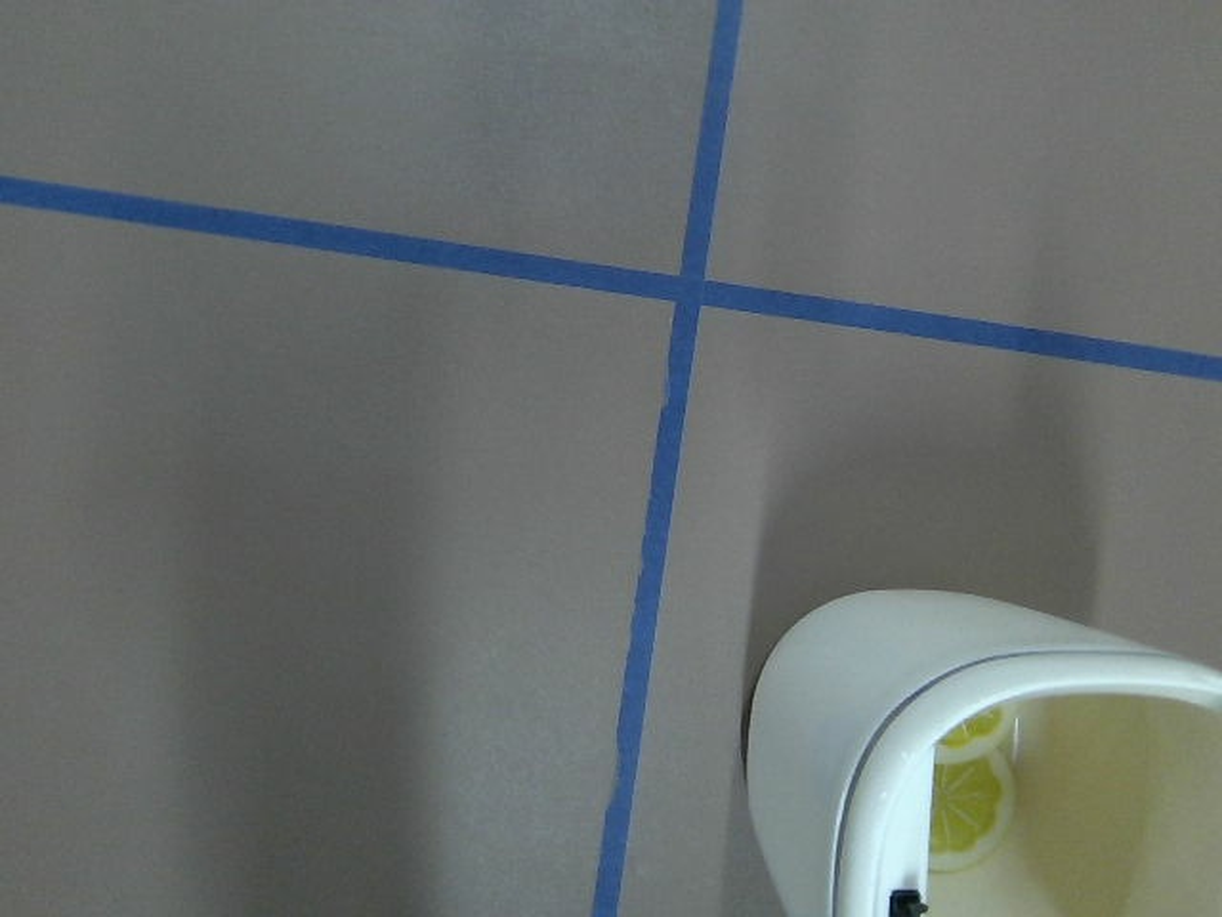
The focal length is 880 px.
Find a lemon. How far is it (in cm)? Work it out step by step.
Position in the image: (974, 791)
Edges: (971, 761), (971, 864)
Size in the image = 864 − 761 = 103 px
Actual size ≈ 4.1 cm
Depth = focal length × actual size ÷ size in the image = 880 × 4.1 ÷ 103 = 35.0 cm
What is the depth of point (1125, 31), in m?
0.36
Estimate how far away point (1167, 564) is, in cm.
36.7
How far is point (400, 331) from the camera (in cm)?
33.8
